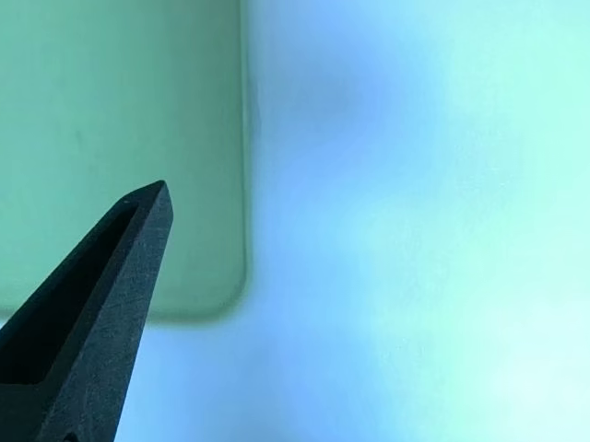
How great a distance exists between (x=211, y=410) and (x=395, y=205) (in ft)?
0.542

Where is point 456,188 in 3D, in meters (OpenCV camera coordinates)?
(0.094, -0.019, 0.341)

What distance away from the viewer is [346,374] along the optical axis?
35.1 centimetres

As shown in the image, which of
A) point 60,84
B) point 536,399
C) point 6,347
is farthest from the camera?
point 60,84

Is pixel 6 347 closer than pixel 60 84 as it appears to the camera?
Yes

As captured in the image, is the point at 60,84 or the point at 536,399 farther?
the point at 60,84

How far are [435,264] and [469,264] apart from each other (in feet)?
0.064

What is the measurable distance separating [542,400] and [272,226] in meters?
0.186

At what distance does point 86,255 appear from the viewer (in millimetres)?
105

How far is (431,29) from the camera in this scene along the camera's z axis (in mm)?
345

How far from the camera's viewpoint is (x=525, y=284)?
0.335m

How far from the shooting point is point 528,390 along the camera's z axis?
0.334m

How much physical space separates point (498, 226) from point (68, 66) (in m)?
0.273

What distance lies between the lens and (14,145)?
38.2cm

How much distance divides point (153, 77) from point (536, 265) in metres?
0.250

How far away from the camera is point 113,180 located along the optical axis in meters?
0.371

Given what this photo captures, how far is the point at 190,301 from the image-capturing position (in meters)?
0.365

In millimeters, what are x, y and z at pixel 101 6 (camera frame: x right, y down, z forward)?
(-115, -129, 374)

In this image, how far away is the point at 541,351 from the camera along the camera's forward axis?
333 mm

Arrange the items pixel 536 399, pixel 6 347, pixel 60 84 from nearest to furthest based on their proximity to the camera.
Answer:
pixel 6 347, pixel 536 399, pixel 60 84

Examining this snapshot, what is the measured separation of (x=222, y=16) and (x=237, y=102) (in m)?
0.052

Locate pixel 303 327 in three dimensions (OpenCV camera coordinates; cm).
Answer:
(0.6, 6.3, 35.5)
